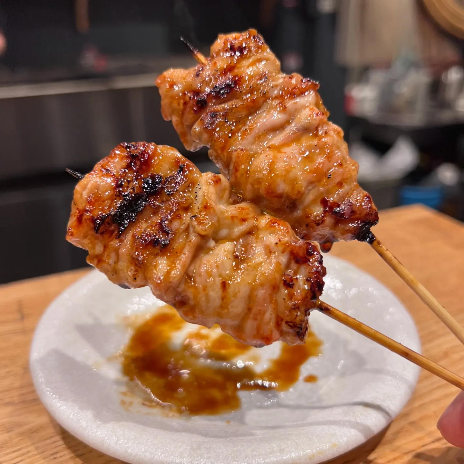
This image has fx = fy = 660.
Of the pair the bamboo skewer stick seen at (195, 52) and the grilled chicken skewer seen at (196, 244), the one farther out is the bamboo skewer stick.
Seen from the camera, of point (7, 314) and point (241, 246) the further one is point (7, 314).
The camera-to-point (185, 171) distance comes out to 21.9cm.
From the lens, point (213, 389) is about 25.0cm away.
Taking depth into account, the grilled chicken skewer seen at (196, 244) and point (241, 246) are 1.5cm apart.
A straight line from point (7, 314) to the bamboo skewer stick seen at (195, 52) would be 14.1cm long.
